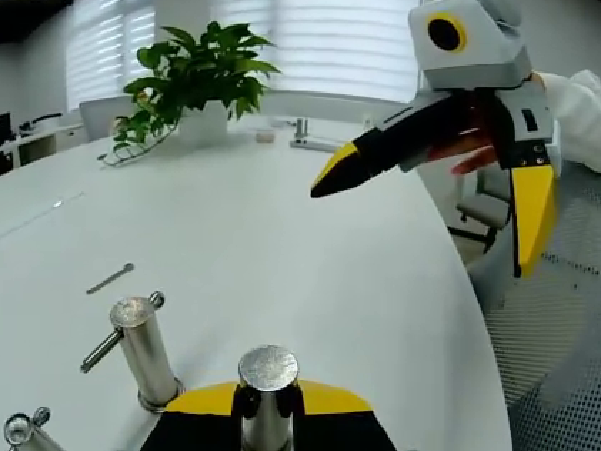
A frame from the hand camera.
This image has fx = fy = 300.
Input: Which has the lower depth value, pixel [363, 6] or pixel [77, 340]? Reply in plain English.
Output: Pixel [77, 340] is nearer the lens.
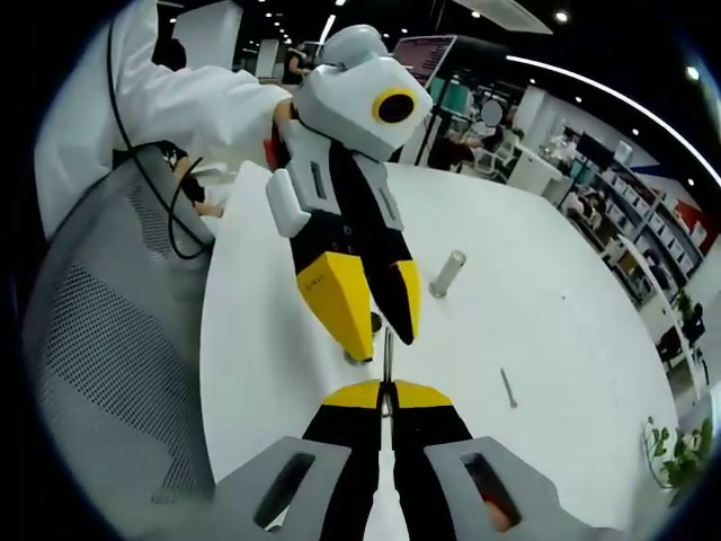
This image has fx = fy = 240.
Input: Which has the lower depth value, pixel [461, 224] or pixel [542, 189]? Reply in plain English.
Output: Pixel [461, 224] is nearer the lens.
